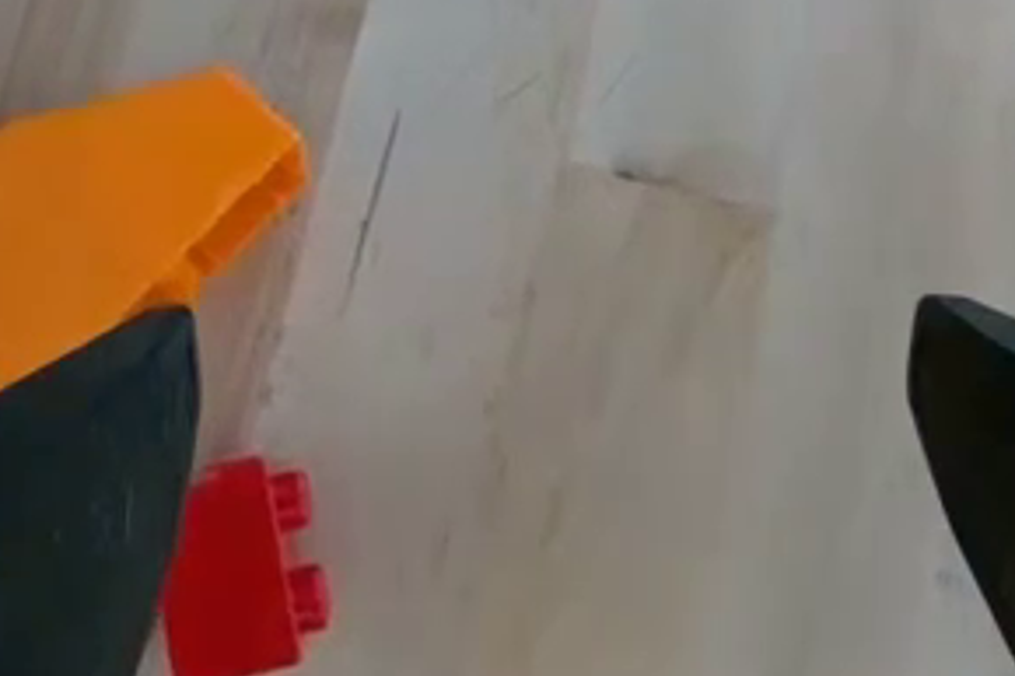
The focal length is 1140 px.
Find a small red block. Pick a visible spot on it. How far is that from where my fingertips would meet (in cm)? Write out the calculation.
Where the fingertips would meet: at (583, 369), depth ≈ 10.9 cm
Small red block: at (239, 576), depth ≈ 17.5 cm
Ahead = object depth - fingertip depth = 17.5 - 10.9 = 6.6 cm
Right of the fingertips ≈ -4.6 cm
Down from the fingertips ≈ 4.3 cm
Total distance = √(ahead² + right² + down²) = √(6.6² + (-4.6)² + 4.3²) = 9.1 cm
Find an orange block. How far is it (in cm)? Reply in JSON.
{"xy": [78, 215], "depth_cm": 18.6}
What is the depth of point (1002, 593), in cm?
9.2
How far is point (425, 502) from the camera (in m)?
0.210
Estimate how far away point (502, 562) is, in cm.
20.8
